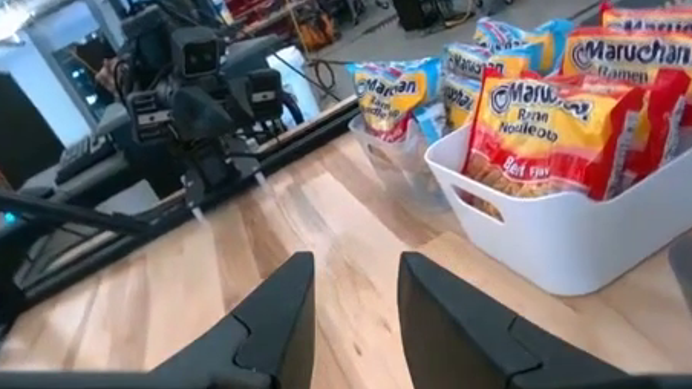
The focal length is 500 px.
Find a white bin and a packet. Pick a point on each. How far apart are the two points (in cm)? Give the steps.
White bin: pixel (408, 179), depth: about 47.7 cm
Packet: pixel (394, 84), depth: about 45.2 cm
Offset in the image plane: about 8.8 cm
Depth offset = 47.7 - 45.2 = 2.5 cm
Distance = sqrt(offset in the image plane^2 + depth offset^2) = sqrt(8.8^2 + 2.5^2) = 9.1 cm
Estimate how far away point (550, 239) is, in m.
0.29
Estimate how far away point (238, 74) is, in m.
0.61
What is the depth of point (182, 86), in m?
0.55
